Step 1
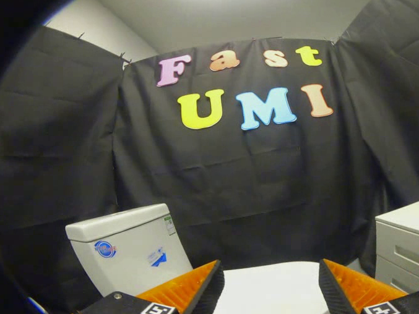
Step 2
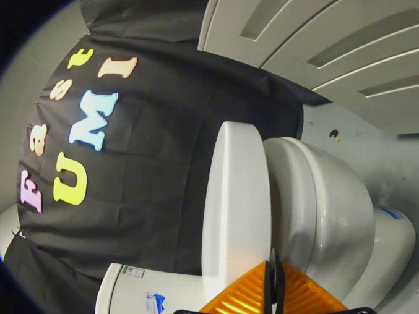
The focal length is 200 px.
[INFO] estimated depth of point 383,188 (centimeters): 44.5
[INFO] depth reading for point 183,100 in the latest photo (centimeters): 110.4
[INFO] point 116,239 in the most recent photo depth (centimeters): 103.1
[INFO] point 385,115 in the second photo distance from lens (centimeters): 29.7
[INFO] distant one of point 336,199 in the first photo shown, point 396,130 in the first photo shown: point 336,199 in the first photo shown
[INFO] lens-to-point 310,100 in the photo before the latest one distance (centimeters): 114.8
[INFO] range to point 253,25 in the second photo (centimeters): 21.5
